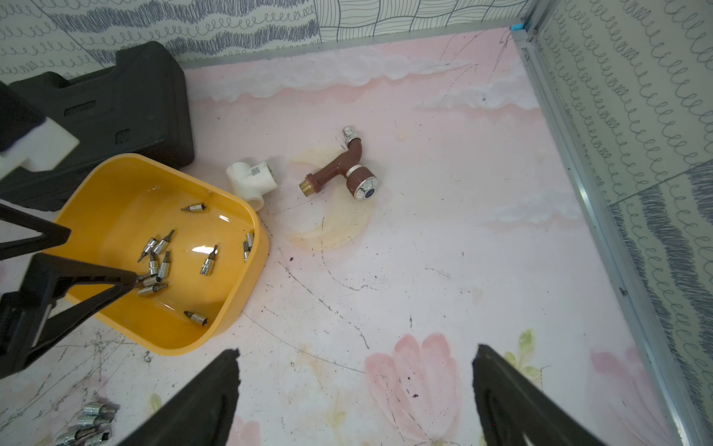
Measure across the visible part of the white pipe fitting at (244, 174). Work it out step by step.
True span: about 5.9 cm
Endpoints: (232, 164), (267, 192)
Span in pixels = sqrt((267 - 232)^2 + (192 - 164)^2) = 45 px
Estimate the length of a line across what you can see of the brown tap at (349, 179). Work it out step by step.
True span: about 7.2 cm
Endpoints: (329, 163), (370, 196)
Span in pixels = sqrt((370 - 329)^2 + (196 - 163)^2) = 53 px
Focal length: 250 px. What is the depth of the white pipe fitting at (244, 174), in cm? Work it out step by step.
Distance from the camera = focal length * true span / span in pixels = 250 * 5.9 / 45 = 32.8 cm
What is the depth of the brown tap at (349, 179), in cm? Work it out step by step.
Distance from the camera = focal length * true span / span in pixels = 250 * 7.2 / 53 = 34.0 cm
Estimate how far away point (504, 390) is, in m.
0.076
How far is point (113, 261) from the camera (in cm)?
33.8
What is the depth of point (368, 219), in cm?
34.2
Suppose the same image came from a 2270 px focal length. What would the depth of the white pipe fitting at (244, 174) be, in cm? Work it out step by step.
Distance from the camera = focal length * true span / span in pixels = 2270 * 5.9 / 45 = 297.6 cm
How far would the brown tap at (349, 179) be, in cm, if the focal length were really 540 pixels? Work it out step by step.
Distance from the camera = focal length * true span / span in pixels = 540 * 7.2 / 53 = 73.4 cm
